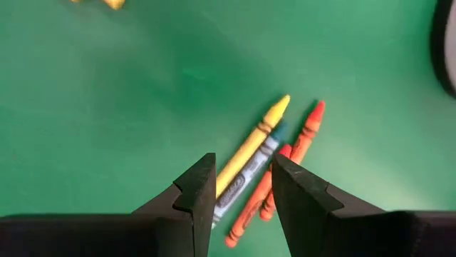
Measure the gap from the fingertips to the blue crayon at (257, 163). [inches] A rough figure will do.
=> 2 in
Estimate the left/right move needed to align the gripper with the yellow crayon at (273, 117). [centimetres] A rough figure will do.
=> Right 2 cm
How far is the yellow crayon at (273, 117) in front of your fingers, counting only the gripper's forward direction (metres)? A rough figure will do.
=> 0.04 m
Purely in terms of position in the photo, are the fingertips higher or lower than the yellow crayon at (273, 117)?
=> Lower
